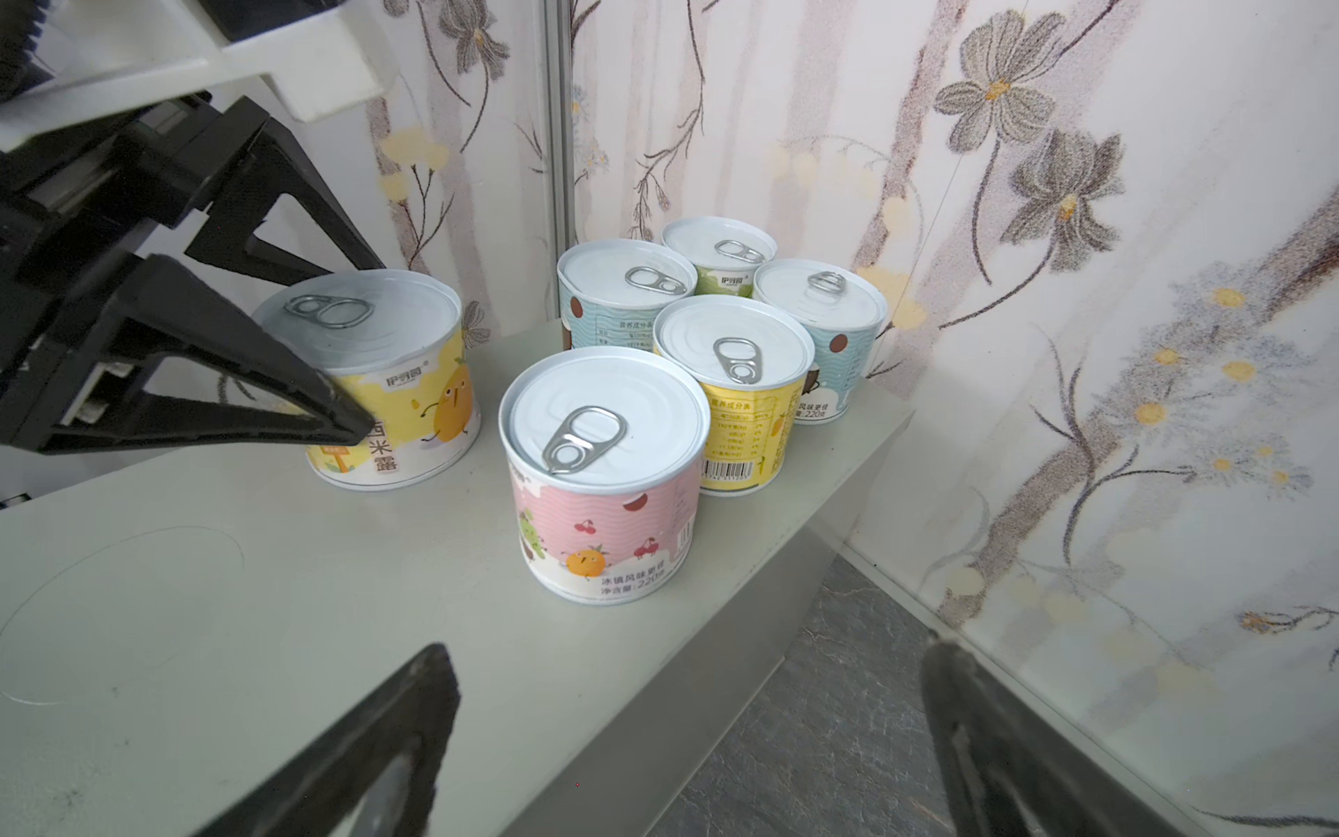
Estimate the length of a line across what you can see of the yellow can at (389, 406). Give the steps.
Real size ≈ 9.5 cm
Edges: (345, 274), (415, 483)
Size in the image = √((415 - 345)² + (483 - 274)²) = 220 px
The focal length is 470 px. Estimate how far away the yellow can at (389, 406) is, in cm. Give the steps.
Distance from the camera = focal length · real size / size in the image = 470 · 9.5 / 220 = 20.3 cm
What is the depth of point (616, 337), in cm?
24.0
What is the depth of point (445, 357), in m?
0.201
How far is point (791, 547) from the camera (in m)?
0.231
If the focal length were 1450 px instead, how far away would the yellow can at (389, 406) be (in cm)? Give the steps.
Distance from the camera = focal length · real size / size in the image = 1450 · 9.5 / 220 = 62.6 cm
